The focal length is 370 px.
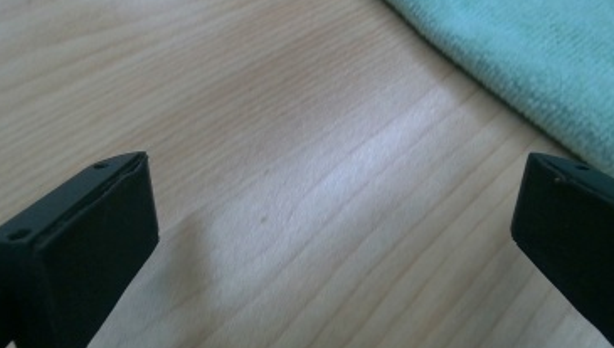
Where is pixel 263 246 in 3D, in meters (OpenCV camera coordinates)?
(-0.013, 0.021, 0.108)

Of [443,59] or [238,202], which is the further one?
[443,59]

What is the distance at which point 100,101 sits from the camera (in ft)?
0.42

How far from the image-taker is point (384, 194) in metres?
0.12

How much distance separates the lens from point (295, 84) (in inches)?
5.15

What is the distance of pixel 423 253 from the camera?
0.11 metres

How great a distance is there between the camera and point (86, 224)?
0.06 m

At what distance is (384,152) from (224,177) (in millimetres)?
53

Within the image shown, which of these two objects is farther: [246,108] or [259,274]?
[246,108]

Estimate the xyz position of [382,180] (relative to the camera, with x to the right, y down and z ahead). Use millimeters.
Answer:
(24, 2, 117)

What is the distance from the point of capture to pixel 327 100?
128mm

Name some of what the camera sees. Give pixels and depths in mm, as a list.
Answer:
- cloth (544,44): 127 mm

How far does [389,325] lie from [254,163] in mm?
63

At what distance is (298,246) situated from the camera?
108 millimetres

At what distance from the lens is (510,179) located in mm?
117

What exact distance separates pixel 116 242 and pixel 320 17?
113 millimetres

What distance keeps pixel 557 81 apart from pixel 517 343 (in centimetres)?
8.1
